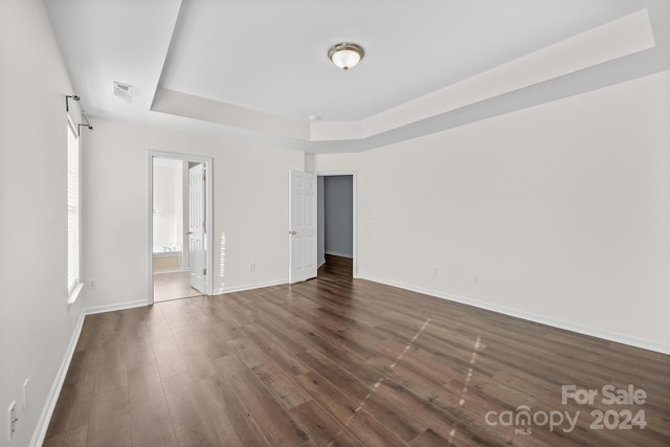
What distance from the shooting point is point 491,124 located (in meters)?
4.00

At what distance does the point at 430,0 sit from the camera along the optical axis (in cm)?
224

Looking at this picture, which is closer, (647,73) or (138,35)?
(138,35)

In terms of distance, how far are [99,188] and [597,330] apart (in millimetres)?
6162

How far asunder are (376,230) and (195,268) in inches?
134

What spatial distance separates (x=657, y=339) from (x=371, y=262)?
3862 mm

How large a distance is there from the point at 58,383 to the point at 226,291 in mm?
2746

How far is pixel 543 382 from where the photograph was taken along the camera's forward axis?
228cm

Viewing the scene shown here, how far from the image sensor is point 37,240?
1755mm

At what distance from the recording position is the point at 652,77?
2.84 m

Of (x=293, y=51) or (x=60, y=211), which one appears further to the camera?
(x=293, y=51)

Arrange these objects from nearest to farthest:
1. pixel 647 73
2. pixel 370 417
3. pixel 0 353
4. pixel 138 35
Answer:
pixel 0 353
pixel 370 417
pixel 138 35
pixel 647 73

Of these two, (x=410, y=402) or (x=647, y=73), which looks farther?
(x=647, y=73)

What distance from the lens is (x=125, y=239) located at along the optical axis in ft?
13.4

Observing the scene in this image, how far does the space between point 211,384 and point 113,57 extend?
2.84 meters

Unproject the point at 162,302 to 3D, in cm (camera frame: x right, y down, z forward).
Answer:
(-257, 117, 439)

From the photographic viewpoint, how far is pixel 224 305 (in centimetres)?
422

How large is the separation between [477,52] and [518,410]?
3.13 metres

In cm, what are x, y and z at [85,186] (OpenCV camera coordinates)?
(-322, -47, 380)

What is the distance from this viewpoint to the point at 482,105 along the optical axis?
3.55 meters

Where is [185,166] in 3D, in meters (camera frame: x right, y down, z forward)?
(-3.31, -1.25, 6.54)

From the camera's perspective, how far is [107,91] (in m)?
3.14

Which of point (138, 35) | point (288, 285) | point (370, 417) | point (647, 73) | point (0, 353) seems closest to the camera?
point (0, 353)
